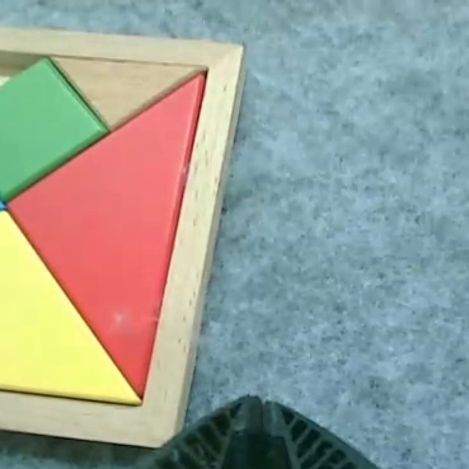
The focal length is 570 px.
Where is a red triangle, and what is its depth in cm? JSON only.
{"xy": [99, 216], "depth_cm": 15.6}
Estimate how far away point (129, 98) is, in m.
0.17
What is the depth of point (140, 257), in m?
0.15
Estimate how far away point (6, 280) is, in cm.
15.1
